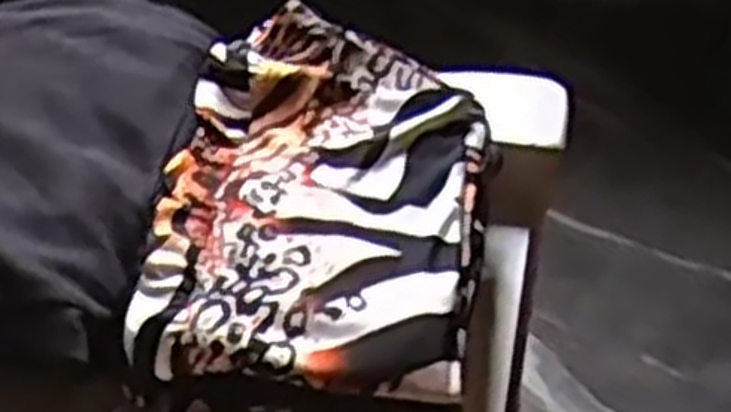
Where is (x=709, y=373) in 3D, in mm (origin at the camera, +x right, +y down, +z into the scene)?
(382, 187, 1334)

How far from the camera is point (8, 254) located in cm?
53.5

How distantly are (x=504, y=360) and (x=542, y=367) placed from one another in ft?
2.113

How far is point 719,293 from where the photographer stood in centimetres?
145.7

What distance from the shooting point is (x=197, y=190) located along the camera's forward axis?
0.580m

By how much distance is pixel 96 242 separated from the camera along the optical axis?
1.833 feet

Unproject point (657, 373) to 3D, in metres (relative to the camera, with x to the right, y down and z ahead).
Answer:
(0.321, 0.185, 1.320)

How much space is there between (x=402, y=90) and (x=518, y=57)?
1.426m

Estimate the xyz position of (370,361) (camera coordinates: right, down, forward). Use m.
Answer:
(0.002, 0.067, 0.513)

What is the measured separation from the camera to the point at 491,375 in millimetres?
655

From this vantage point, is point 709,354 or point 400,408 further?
point 709,354

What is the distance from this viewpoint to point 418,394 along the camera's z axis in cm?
51.0

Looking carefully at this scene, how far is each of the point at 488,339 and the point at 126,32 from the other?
0.267m

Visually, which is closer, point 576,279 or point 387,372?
point 387,372

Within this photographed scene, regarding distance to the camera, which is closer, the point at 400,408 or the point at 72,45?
the point at 400,408

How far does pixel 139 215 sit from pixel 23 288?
6.3 cm

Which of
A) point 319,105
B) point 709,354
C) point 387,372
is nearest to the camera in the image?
point 387,372

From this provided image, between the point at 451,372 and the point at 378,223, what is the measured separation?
0.094m

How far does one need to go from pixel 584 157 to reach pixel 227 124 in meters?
1.030

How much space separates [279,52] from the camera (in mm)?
678

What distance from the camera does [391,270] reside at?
0.553m

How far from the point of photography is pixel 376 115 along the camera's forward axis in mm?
651

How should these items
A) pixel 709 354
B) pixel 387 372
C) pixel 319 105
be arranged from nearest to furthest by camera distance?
pixel 387 372 → pixel 319 105 → pixel 709 354
